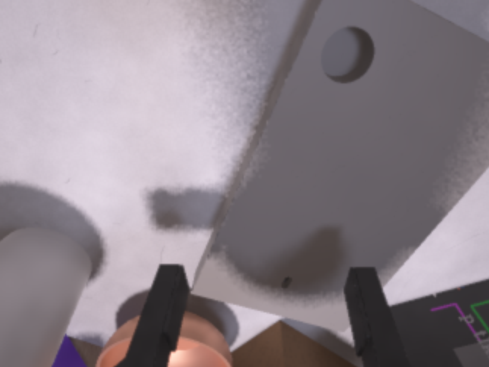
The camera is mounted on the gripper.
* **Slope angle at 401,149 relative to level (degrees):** 0°
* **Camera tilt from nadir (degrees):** 31°
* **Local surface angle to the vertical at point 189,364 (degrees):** 47°
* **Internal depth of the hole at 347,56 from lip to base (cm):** 1.3 cm
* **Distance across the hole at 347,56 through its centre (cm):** 2.0 cm
